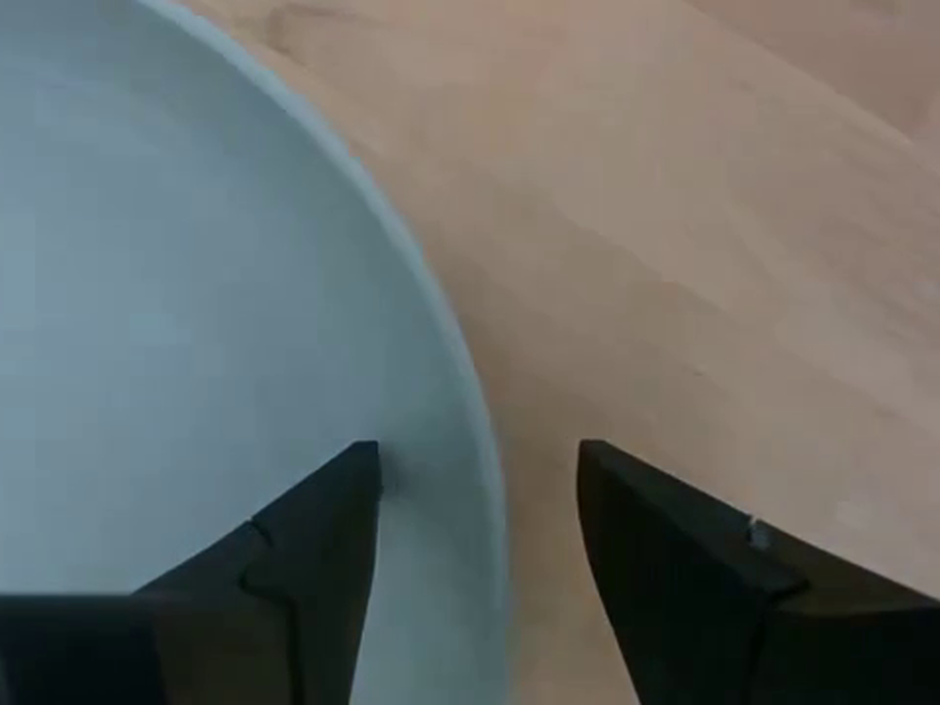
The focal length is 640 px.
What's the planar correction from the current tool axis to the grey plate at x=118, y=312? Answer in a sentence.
The lateral and vertical move bringing the gripper in line with the grey plate is 0.063 m left and 0.024 m up.
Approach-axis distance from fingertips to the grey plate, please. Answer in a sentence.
In the pointing direction, the distance still to close between the jaws and the grey plate is 0.011 m.
